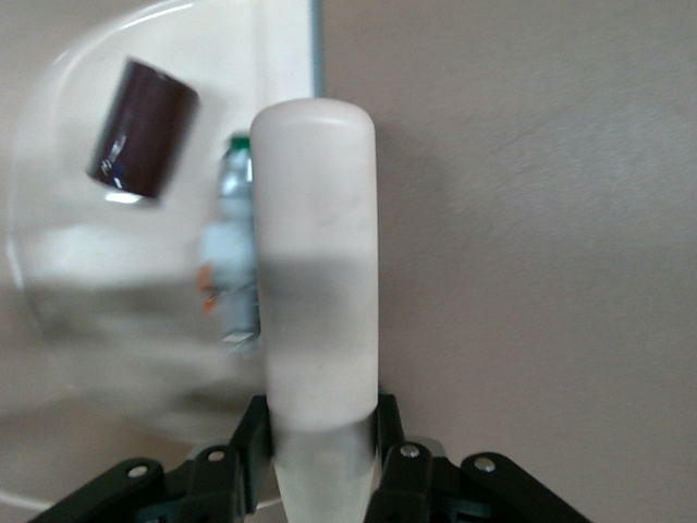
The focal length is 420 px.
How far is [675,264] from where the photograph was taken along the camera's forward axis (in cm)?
17.7

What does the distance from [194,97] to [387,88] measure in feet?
0.28

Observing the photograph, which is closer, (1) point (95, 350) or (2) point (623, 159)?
(2) point (623, 159)

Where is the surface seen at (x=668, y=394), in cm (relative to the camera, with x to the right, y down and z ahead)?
(13.8, 5.7, 18.1)

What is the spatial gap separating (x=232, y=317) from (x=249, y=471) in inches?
2.66

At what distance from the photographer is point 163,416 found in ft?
0.68

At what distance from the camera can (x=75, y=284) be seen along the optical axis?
206 millimetres

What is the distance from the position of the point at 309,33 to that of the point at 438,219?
0.10 meters

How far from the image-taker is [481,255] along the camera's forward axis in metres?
0.19

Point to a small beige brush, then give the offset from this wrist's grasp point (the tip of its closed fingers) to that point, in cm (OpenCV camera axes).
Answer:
[316,272], offset (0.0, -5.7, -3.1)

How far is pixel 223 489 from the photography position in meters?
0.10

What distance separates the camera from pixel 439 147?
0.18 meters

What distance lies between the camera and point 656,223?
0.18m

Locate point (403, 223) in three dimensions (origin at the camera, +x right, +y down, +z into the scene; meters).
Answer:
(0.023, -0.018, 0.189)

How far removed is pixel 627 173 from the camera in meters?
0.18

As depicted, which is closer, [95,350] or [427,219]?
[427,219]
